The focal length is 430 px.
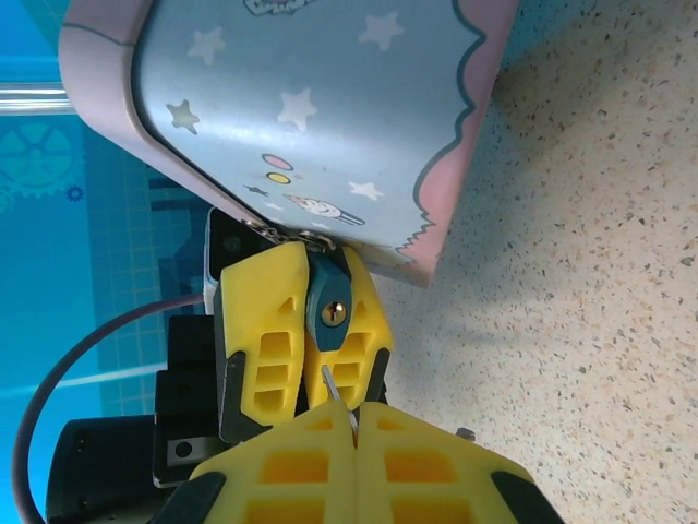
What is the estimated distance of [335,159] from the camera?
0.241 ft

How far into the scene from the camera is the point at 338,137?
0.228 ft

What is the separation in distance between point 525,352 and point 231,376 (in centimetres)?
16.5

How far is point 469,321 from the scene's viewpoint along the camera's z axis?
0.943 feet

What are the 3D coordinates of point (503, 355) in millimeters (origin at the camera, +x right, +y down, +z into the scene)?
(90, 53, 252)

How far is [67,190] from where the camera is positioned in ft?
2.465

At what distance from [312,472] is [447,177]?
5.5 cm

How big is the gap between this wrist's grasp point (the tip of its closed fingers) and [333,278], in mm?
46

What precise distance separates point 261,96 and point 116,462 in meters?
0.211

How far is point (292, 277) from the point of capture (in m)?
0.130

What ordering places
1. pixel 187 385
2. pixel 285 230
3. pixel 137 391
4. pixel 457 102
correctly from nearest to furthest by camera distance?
pixel 457 102 < pixel 285 230 < pixel 187 385 < pixel 137 391

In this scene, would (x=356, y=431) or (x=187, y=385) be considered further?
(x=187, y=385)

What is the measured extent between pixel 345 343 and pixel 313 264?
3.1 cm

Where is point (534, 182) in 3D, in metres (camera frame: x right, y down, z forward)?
(0.091, -0.041, 0.209)

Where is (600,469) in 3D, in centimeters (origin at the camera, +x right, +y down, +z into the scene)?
(11.1, 9.0, 18.8)

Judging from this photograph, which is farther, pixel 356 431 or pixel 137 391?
pixel 137 391

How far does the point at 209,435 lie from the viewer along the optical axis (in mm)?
171

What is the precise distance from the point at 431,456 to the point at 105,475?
7.83 inches

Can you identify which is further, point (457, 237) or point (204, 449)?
point (457, 237)

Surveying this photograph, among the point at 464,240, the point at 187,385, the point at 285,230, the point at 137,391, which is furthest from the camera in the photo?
the point at 137,391

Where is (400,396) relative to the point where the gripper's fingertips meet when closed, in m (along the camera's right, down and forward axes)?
(0.051, 0.102, 0.355)

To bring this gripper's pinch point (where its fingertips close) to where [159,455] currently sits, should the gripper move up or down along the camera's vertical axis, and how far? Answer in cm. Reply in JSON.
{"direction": "down", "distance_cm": 3.8}

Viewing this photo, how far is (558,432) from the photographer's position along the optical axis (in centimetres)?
21.1

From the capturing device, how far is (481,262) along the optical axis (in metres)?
0.265

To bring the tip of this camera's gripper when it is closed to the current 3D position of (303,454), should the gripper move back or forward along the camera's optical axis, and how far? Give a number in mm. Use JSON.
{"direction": "back", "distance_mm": 21}

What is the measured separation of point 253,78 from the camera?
68 mm

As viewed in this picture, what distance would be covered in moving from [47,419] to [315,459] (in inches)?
32.21
